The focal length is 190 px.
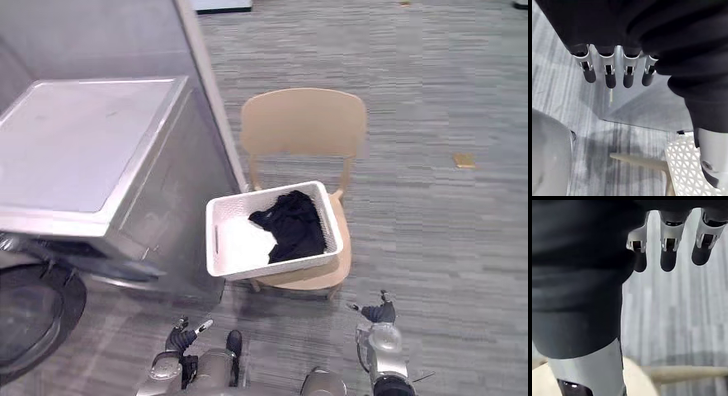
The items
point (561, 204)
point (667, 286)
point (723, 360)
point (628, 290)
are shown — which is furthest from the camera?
point (628, 290)

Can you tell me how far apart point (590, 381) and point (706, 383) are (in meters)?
0.601

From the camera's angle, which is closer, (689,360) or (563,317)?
(563,317)

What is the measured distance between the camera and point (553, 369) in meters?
0.062

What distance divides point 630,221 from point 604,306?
0.024 meters

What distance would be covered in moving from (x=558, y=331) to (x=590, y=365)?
15mm

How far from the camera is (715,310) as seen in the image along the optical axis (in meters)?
0.619

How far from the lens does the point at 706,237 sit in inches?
5.36

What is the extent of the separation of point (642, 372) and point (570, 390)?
0.628 ft

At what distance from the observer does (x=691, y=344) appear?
63.7 centimetres

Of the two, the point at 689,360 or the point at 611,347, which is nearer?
the point at 611,347

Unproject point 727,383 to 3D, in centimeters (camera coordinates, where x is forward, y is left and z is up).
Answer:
(51.9, -27.9, -24.6)

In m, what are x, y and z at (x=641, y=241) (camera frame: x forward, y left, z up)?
(0.147, -0.008, 0.042)

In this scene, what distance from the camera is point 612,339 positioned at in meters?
0.062

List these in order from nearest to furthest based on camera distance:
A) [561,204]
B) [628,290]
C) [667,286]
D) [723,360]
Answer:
[561,204] < [723,360] < [667,286] < [628,290]

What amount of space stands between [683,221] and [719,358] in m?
0.542

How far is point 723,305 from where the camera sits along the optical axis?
606 mm

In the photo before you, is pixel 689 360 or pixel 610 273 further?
pixel 689 360

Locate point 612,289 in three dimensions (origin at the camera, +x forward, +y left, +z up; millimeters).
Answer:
(55, 5, 2)

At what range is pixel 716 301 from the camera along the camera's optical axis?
0.628 meters

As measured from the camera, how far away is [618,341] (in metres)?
0.066

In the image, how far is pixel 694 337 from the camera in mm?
638

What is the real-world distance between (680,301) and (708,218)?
63.8 cm
